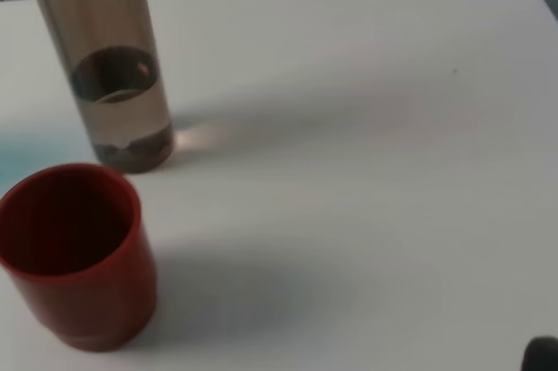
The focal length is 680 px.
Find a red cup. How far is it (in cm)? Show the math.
Position in the image: (66, 234)
Edges: (31, 176), (139, 331)
Apparent size = √((139 - 31)² + (331 - 176)²) = 189 px
Real size ≈ 11.0 cm
Distance = focal length × real size / apparent size = 680 × 11.0 / 189 = 39.6 cm
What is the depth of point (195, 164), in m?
0.498
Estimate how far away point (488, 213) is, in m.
0.457
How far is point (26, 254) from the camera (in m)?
0.385
